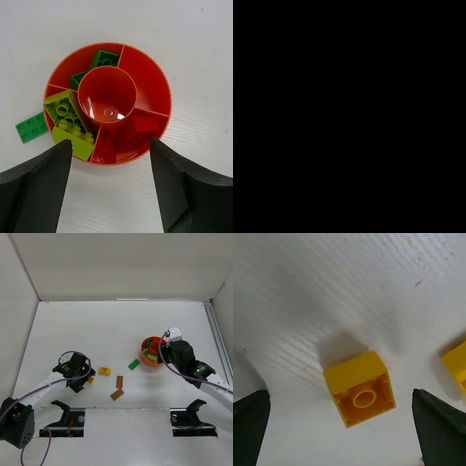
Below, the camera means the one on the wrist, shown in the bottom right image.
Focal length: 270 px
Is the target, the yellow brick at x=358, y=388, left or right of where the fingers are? right
